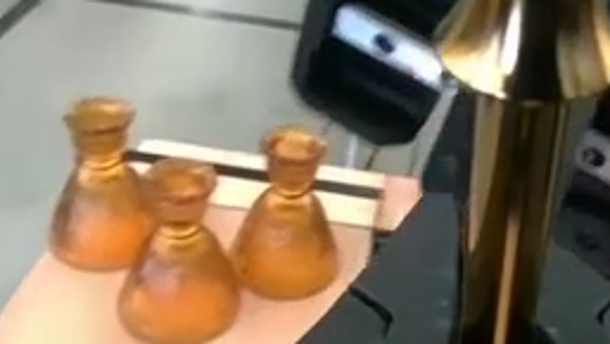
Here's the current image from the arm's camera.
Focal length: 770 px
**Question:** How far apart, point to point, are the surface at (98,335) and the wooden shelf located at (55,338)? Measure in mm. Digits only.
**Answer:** 22

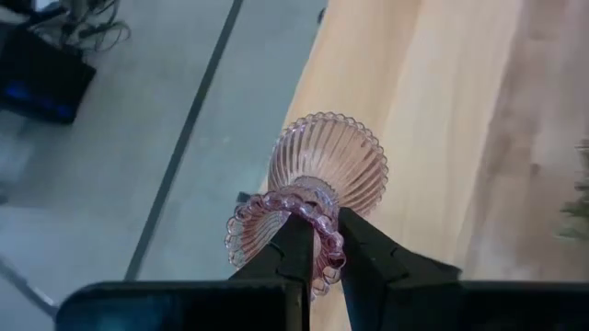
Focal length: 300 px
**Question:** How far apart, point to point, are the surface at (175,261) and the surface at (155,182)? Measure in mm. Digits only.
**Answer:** 470

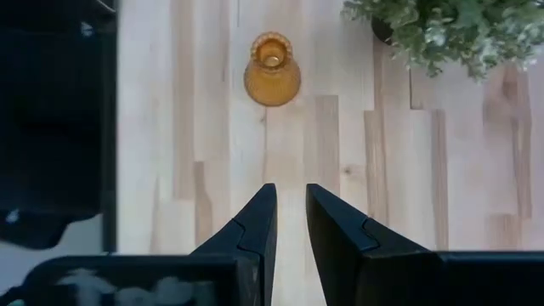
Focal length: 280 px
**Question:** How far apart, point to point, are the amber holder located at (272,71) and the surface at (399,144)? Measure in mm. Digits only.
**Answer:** 179

